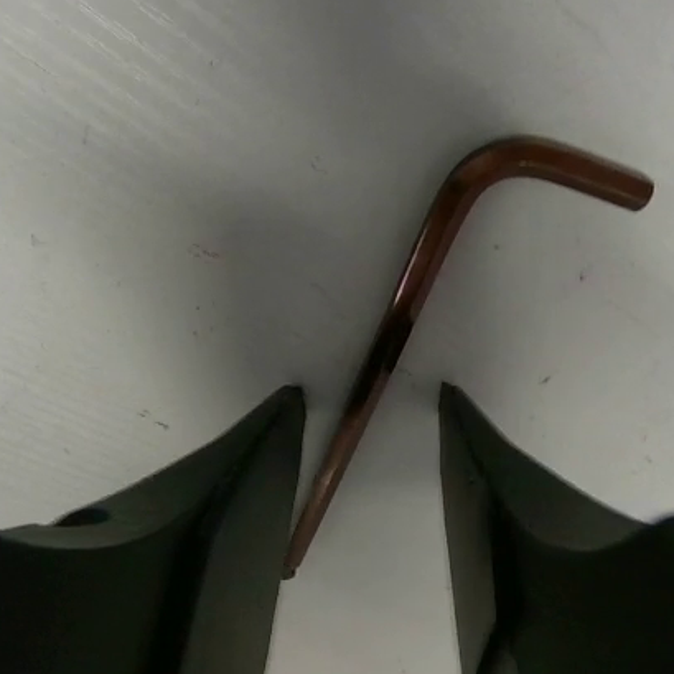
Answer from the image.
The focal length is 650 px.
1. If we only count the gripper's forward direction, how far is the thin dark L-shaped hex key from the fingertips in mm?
9 millimeters
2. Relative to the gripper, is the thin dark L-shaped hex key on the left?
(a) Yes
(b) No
b
